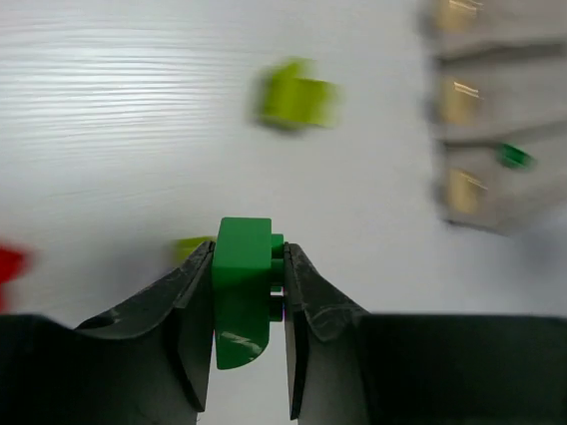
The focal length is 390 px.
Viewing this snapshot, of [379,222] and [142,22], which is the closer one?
[142,22]

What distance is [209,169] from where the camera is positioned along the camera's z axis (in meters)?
0.292

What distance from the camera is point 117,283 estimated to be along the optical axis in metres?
0.272

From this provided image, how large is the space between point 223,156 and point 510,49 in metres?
0.344

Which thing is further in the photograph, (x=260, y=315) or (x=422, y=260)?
(x=422, y=260)

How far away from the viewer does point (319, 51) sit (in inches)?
12.68

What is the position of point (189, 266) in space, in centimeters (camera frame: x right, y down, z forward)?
(-2.7, 1.6, 11.3)

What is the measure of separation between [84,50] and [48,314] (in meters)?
0.176

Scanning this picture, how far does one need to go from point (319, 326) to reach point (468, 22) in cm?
42.2

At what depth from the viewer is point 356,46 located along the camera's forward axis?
1.109 feet

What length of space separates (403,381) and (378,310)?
37.4 centimetres

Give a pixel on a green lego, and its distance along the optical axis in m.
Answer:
[244,288], 0.126 m

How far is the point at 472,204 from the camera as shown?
370 millimetres

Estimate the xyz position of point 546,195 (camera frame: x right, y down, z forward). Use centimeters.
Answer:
(31.1, -2.1, 47.3)

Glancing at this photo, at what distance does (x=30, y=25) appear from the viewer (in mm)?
229

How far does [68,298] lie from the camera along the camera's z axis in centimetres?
25.9

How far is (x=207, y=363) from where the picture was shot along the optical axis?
0.370 feet

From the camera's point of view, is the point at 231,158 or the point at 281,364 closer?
the point at 231,158
